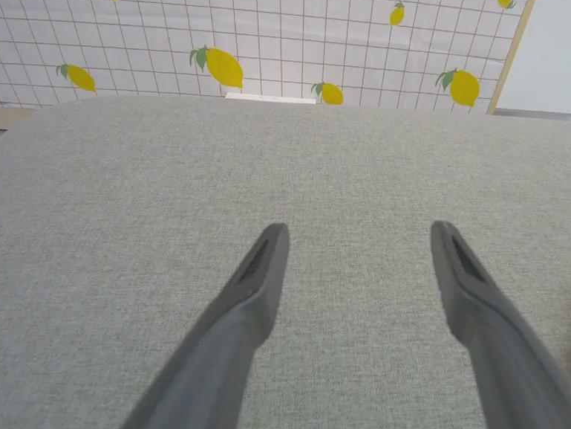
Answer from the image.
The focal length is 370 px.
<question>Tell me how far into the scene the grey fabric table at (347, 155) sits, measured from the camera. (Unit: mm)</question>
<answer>Around 309 mm.</answer>
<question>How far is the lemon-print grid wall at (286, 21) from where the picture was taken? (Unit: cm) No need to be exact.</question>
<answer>Around 79 cm.</answer>
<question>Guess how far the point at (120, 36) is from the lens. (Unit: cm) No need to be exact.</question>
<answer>Around 85 cm.</answer>
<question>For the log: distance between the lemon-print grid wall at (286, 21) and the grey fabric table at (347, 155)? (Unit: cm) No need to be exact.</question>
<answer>Around 61 cm.</answer>
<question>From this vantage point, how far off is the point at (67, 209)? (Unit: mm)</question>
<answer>Around 271 mm.</answer>
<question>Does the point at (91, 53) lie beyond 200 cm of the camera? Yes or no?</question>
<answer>No.</answer>
